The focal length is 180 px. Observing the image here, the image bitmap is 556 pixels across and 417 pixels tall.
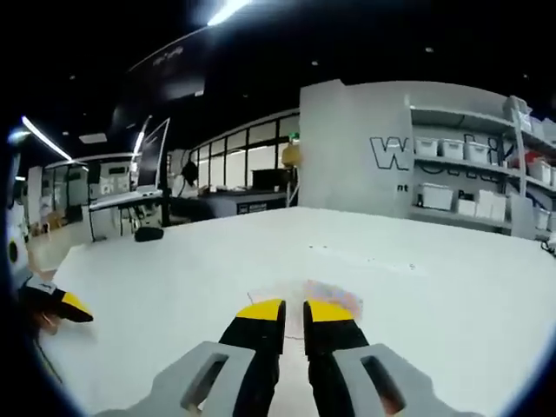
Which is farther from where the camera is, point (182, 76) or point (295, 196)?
point (295, 196)

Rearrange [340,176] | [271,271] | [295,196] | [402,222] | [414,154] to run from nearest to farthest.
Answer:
1. [271,271]
2. [402,222]
3. [414,154]
4. [340,176]
5. [295,196]

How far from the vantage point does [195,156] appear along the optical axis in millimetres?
4942

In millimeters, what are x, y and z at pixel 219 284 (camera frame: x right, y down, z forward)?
(-103, 102, 251)

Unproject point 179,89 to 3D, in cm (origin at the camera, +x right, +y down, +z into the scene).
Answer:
(-35.2, -41.2, 41.3)

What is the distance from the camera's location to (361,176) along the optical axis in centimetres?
239.4

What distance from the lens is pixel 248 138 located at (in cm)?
415.5

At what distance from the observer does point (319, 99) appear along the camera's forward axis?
7.991ft

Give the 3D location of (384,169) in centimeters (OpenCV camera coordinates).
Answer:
(129.3, -63.1, 220.6)

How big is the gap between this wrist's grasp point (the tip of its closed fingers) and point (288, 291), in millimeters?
125

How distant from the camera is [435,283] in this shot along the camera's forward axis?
219 mm

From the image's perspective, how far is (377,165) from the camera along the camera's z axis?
2247 millimetres

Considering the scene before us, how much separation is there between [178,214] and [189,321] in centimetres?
246.4

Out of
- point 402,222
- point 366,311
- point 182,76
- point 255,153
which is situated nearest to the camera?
point 366,311

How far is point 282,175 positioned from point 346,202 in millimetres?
1618

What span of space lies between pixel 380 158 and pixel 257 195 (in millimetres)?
1735

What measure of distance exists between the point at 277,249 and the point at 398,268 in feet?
0.848

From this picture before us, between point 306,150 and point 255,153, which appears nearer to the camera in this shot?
point 306,150

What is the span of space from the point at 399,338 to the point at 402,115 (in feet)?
8.942

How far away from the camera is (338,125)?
7.884 feet

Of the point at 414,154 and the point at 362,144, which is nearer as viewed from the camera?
the point at 414,154

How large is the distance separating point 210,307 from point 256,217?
23.51 inches

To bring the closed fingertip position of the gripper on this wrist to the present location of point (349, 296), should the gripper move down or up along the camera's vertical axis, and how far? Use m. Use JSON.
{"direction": "down", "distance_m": 0.052}

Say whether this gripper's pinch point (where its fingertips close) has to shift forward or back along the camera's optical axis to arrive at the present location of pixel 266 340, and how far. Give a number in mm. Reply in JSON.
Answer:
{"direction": "back", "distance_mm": 66}

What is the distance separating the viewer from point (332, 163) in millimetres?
2562

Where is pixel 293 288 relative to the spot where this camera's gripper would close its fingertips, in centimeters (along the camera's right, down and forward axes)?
(-0.4, 4.7, 12.2)

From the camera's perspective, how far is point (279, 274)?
293mm
